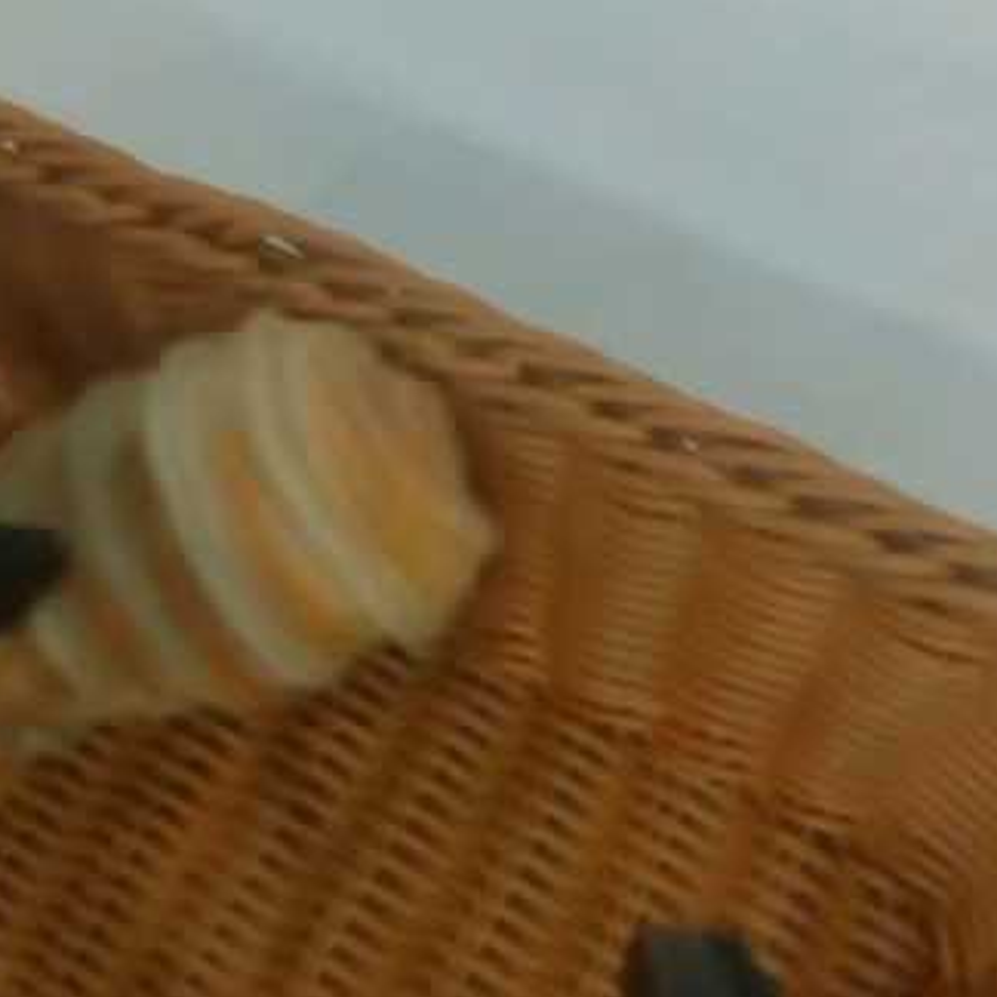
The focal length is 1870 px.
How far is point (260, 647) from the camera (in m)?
0.318
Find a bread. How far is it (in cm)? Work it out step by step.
Position in the image: (244, 530)
Edges: (67, 407), (184, 712)
Size in pixels = √((184 - 67)² + (712 - 407)²) = 327 px
Real size ≈ 5.9 cm
Depth = focal length × real size / size in pixels = 1870 × 5.9 / 327 = 33.7 cm
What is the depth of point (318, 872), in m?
0.363
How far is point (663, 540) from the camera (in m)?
0.309
